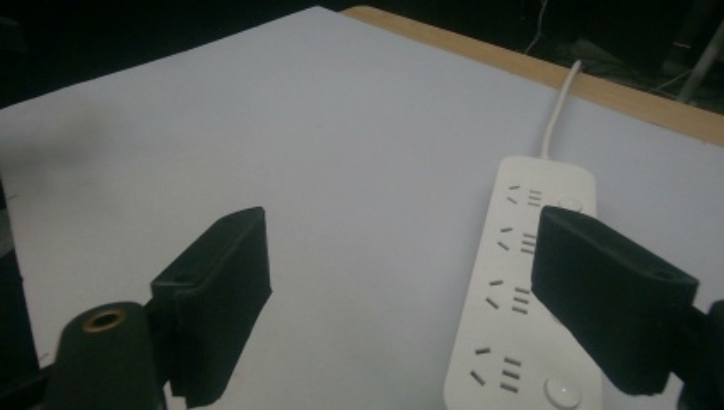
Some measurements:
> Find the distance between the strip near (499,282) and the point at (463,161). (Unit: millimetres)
approximately 151 millimetres
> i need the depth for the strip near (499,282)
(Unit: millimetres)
approximately 207 millimetres
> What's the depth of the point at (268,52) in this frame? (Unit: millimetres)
approximately 533 millimetres
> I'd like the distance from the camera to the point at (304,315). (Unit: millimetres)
approximately 235 millimetres
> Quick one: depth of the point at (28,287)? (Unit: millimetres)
approximately 262 millimetres
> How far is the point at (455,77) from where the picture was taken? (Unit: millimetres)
approximately 442 millimetres
